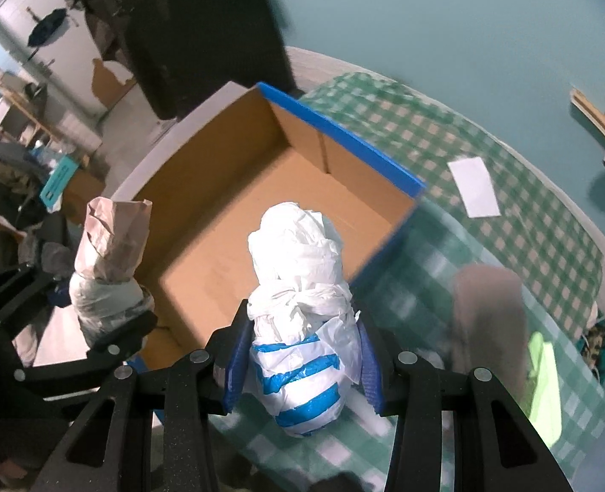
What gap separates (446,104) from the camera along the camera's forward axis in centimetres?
63.0

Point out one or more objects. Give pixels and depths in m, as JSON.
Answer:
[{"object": "green checked cloth", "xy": [505, 166], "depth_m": 0.564}]

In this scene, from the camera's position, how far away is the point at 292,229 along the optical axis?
98 millimetres

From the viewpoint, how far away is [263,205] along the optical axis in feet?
1.081

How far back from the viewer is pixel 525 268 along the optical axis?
0.518 metres

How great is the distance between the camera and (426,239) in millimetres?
278

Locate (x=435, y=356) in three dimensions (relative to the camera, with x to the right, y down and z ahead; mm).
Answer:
(144, 121, 240)

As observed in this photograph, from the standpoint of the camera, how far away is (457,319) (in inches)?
9.07

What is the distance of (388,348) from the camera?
0.081 metres

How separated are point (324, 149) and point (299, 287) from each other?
22.1 centimetres

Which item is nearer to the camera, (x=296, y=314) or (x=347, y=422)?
(x=296, y=314)

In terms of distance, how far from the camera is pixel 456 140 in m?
0.641

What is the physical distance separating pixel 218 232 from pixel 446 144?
0.690 m

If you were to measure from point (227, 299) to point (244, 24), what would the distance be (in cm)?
92.0

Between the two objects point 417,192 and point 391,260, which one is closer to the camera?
point 417,192

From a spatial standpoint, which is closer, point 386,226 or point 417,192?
point 417,192

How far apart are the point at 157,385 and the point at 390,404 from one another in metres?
0.069

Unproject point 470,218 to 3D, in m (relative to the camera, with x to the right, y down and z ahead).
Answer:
(0.433, -0.069, 0.573)
